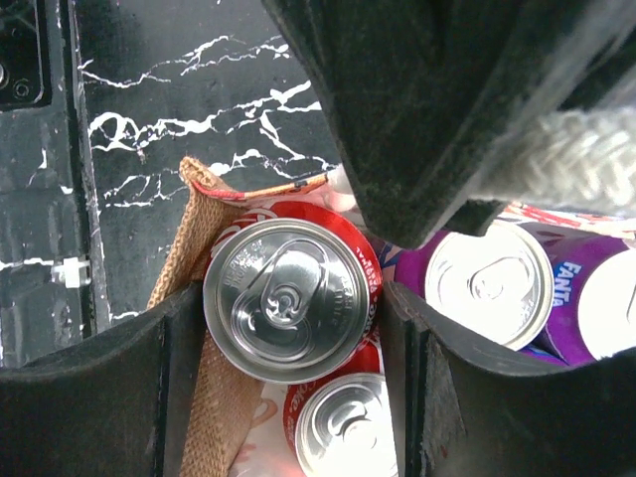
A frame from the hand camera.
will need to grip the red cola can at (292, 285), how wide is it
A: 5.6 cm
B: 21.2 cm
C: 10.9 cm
A: 5.6 cm
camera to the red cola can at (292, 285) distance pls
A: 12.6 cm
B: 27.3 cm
A: 12.6 cm
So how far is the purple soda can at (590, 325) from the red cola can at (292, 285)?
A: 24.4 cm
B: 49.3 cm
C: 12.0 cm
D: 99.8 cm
C: 12.0 cm
